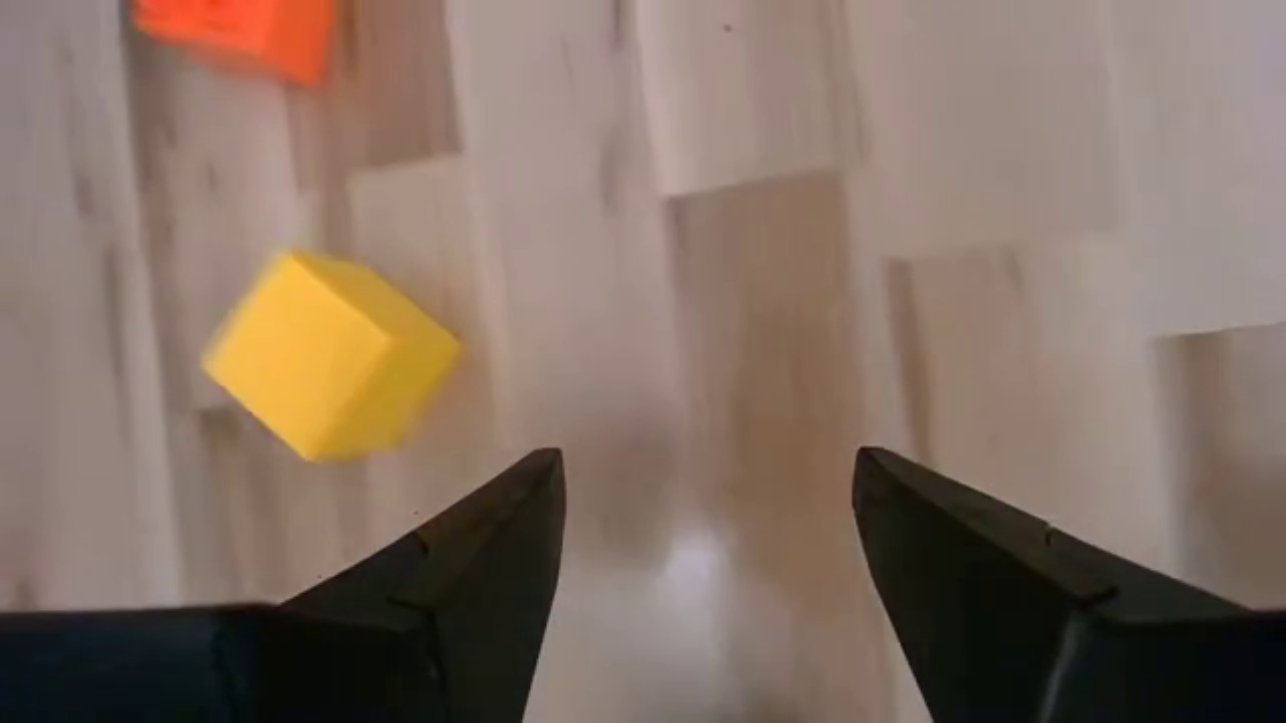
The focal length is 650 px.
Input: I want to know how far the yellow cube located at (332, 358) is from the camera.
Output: It's about 122 millimeters away.
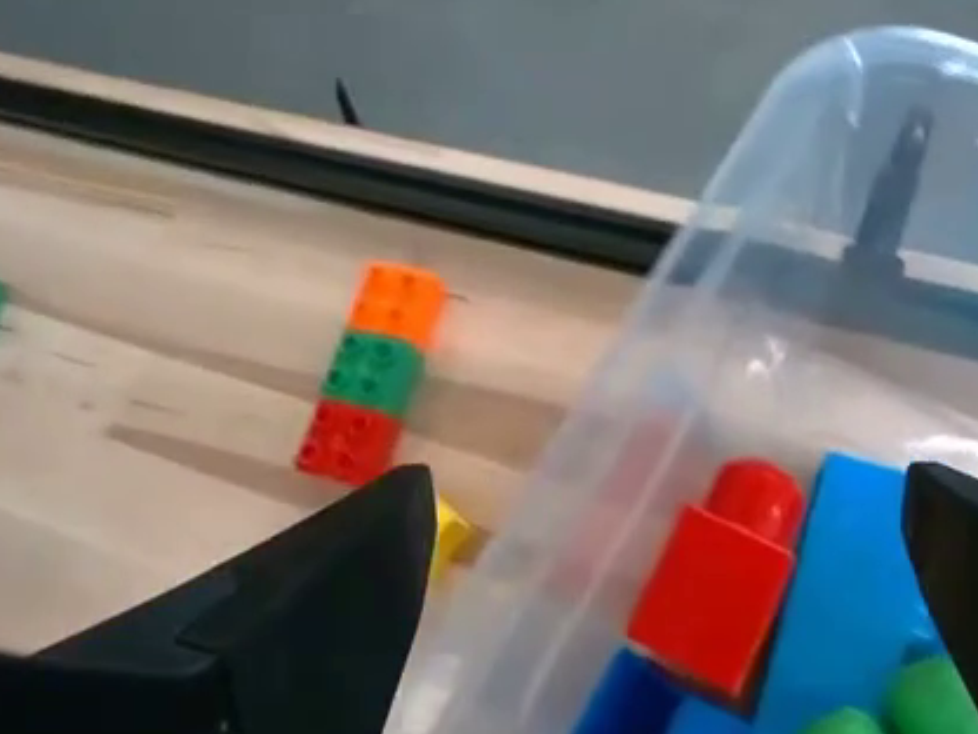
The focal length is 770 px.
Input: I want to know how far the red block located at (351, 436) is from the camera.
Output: It's about 310 millimeters away.
